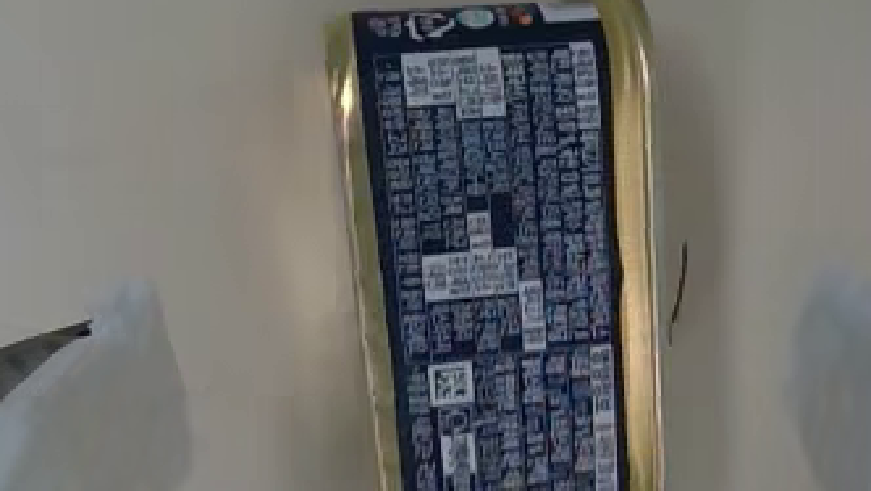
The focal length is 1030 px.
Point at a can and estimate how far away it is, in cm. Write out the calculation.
Position in the image: (497, 137)
Endpoints: (356, 279), (656, 254)
Size in pixels = √((656 − 356)² + (279 − 254)²) = 301 px
Actual size ≈ 5.1 cm
Depth = focal length × actual size ÷ size in pixels = 1030 × 5.1 ÷ 301 = 17.5 cm
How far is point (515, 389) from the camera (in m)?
0.178
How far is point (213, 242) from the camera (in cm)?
20.5
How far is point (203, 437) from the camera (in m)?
0.214
